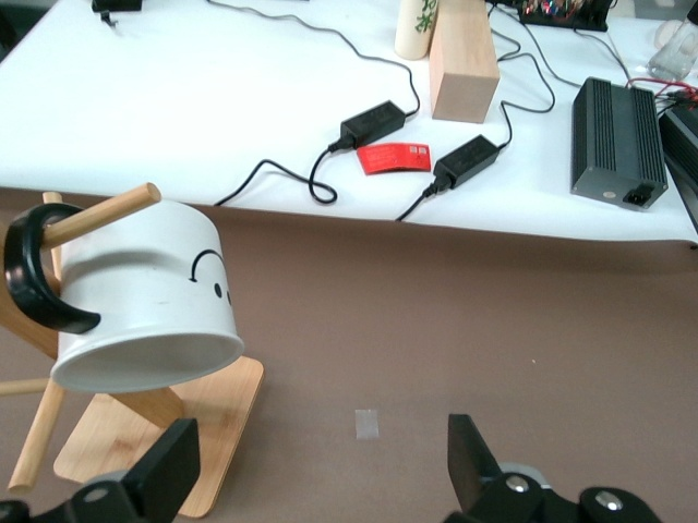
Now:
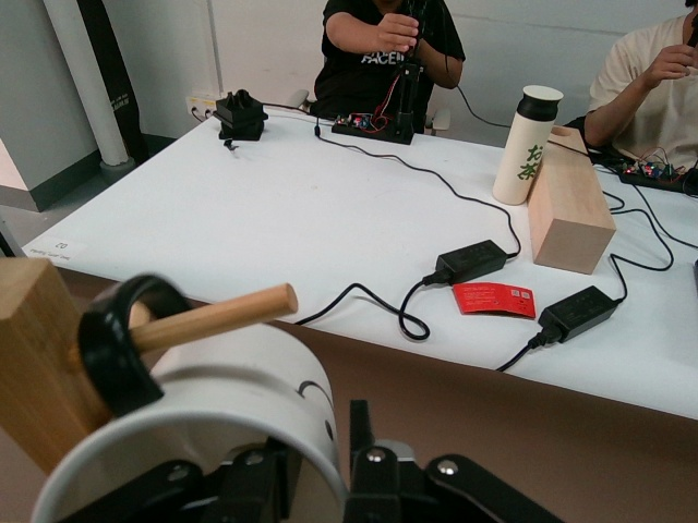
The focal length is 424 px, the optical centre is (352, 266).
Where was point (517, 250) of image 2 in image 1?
[416, 107]
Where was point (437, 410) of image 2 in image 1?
[346, 259]
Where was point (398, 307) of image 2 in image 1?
[307, 177]
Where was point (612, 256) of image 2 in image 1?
[502, 103]
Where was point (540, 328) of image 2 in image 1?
[433, 179]
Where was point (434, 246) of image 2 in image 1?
[338, 113]
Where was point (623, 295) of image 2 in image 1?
[507, 140]
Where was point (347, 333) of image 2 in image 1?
[263, 207]
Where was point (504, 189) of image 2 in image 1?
[405, 43]
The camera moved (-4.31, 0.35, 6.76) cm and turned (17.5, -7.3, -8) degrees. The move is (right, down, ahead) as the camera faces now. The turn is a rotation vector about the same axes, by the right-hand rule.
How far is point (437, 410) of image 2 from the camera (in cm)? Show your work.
Same point in image 1: (346, 259)
Lens distortion: small
With the camera's turn undone = (346, 259) rotated by (-17.5, 7.3, 8) degrees = (393, 395)
Parallax in x = 393 − 437 = -44 px
Pixels from centre = 393 − 352 = 41 px
Depth = (focal length × move right − pixels from centre × move ahead) / parallax = (424 × (-4.31) − 41 × 6.76) / (-44) = (-1827.44 − 277.16) / (-44) = -2104.6 / (-44) = 47.8 cm
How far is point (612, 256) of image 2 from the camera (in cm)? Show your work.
Same point in image 1: (502, 103)
Lens distortion: small
With the camera's turn undone = (502, 103) rotated by (-17.5, 7.3, 8) degrees = (567, 260)
Parallax in x = 567 − 612 = -45 px
Pixels from centre = 567 − 352 = 215 px
Depth = (focal length × move right − pixels from centre × move ahead) / parallax = (424 × (-4.31) − 215 × 6.76) / (-45) = (-1827.44 − 1453.4) / (-45) = -3280.84 / (-45) = 72.9 cm
